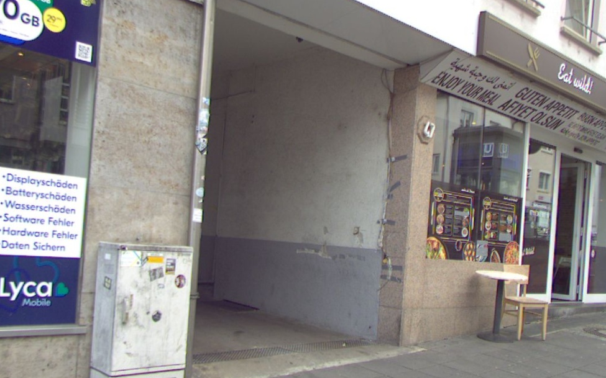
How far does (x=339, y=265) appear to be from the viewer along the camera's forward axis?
740cm

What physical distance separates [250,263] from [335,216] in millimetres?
1714

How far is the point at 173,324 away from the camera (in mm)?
6512

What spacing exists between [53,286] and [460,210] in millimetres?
4903

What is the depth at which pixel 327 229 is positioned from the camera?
7626 mm

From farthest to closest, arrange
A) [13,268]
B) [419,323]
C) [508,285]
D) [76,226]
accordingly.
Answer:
[508,285] > [419,323] > [76,226] > [13,268]

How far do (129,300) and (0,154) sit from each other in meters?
3.85

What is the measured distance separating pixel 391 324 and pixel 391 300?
25 cm

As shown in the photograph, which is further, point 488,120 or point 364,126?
point 488,120

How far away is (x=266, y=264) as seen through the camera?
8.40 m

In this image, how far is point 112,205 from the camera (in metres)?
4.35

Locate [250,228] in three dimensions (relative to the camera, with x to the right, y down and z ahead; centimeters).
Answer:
(-75, 54, 871)

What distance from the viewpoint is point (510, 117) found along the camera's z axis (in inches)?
345

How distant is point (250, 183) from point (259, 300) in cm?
161

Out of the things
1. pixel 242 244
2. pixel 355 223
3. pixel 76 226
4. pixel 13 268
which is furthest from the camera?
pixel 242 244

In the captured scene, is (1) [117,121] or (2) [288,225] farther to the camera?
(2) [288,225]

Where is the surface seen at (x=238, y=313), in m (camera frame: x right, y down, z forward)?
(-0.82, 1.52, 7.72)

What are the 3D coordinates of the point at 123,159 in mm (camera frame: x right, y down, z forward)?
(-1297, -206, 4424)

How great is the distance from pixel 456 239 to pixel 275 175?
8.40ft

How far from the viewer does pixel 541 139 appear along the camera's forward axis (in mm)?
9939

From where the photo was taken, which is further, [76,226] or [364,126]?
[364,126]

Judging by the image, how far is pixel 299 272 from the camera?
7871 mm

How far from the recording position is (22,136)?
641cm
